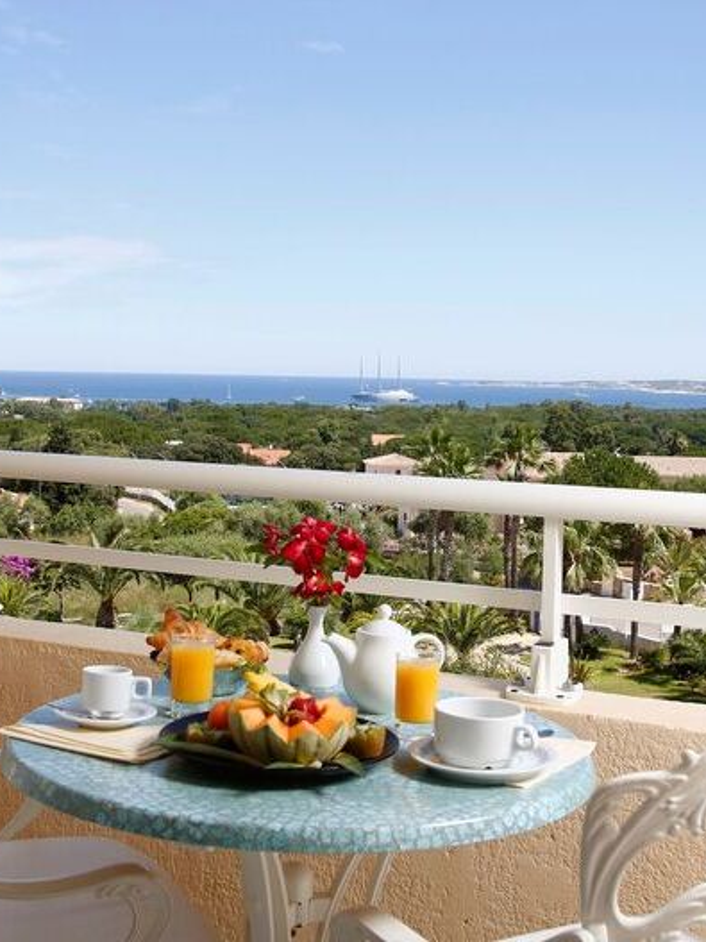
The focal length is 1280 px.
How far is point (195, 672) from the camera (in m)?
1.68
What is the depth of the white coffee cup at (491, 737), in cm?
142.8
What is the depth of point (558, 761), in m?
1.52
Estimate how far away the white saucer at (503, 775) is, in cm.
143.0
